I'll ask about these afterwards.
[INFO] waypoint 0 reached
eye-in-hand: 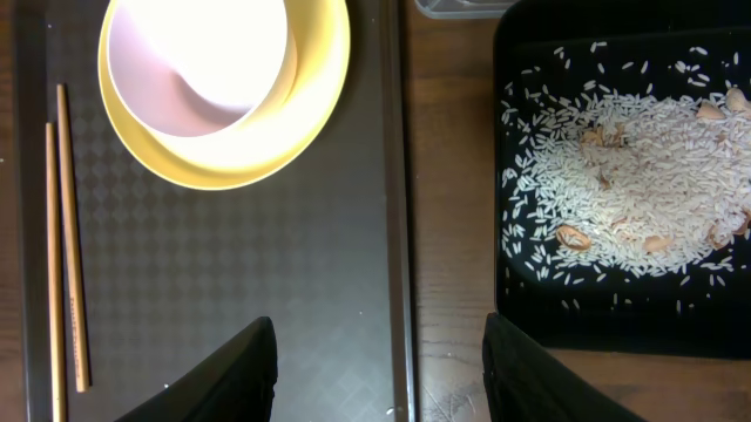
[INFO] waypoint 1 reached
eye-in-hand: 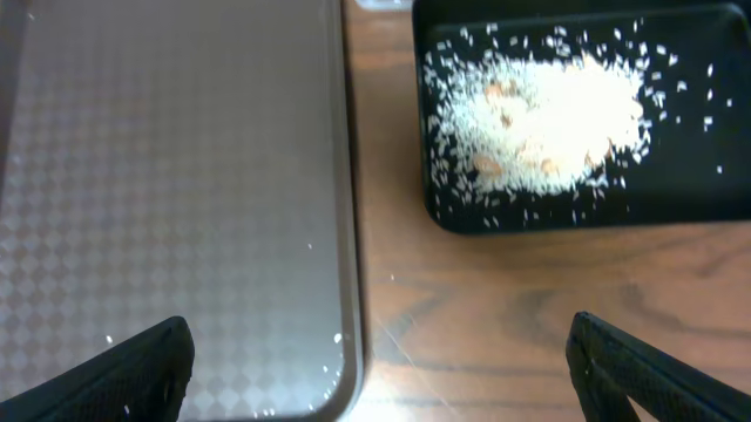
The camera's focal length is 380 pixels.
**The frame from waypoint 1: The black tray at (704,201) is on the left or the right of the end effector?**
right

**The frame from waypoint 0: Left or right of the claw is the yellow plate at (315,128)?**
left

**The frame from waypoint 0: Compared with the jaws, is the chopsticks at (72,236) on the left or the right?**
left

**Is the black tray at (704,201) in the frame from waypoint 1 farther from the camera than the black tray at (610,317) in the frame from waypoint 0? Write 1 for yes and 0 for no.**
1

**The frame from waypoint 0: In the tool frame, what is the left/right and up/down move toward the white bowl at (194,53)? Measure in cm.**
left 13.1, up 6.0

